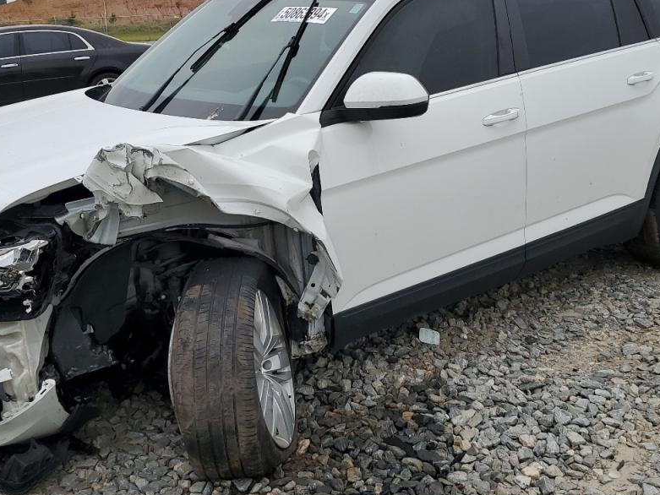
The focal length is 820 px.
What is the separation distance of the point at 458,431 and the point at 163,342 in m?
1.26

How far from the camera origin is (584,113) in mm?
4027

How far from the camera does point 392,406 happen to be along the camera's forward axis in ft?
11.8

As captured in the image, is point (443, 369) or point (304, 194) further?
point (443, 369)

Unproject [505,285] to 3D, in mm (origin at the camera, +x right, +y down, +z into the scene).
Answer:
(1025, 222, 4788)

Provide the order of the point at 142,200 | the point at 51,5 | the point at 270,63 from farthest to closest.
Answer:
1. the point at 51,5
2. the point at 270,63
3. the point at 142,200

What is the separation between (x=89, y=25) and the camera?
173 feet

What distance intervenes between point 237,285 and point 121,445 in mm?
952

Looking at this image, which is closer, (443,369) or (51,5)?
(443,369)

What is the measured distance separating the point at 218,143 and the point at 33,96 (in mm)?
10705

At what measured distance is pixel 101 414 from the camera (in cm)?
357

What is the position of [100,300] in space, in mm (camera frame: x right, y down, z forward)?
(-835, 191, 2972)

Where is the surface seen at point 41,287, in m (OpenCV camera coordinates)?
(-0.96, 0.13, 2.70)

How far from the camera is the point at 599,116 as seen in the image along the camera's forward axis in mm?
4110

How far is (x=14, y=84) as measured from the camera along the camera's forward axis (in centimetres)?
1191

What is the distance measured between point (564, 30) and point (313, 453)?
2.41m

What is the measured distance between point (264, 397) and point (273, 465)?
24cm

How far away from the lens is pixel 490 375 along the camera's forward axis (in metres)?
3.84

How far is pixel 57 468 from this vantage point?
3.20 m

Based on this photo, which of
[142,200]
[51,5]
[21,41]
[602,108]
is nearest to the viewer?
[142,200]

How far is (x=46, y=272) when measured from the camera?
2.70 meters

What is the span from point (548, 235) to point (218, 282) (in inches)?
72.5

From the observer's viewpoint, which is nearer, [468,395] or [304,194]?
[304,194]
